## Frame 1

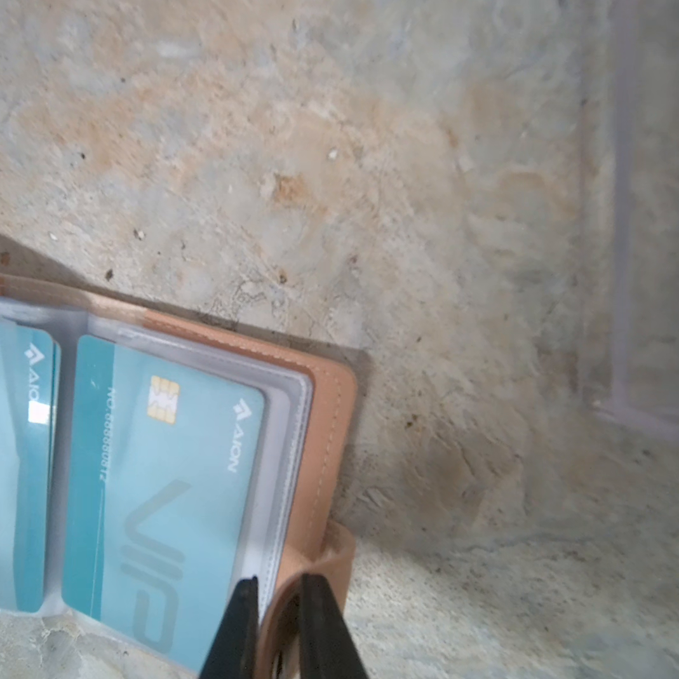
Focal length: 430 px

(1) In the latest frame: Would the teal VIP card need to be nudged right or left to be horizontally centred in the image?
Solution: right
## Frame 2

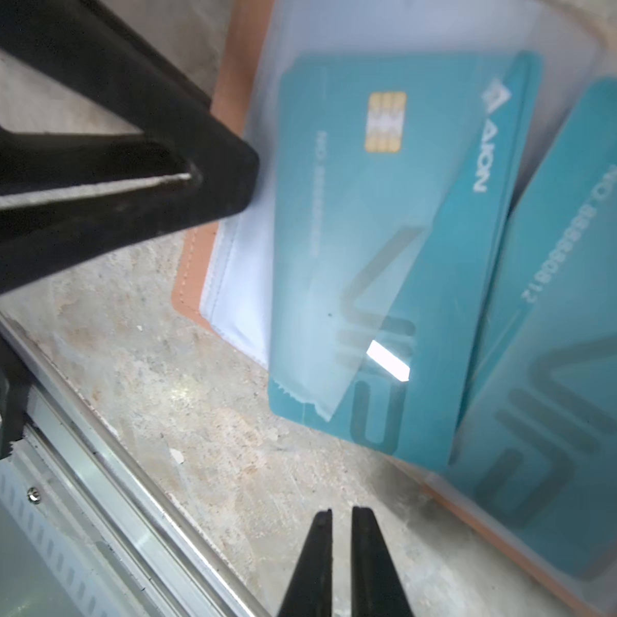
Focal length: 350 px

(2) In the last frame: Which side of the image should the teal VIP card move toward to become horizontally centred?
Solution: left
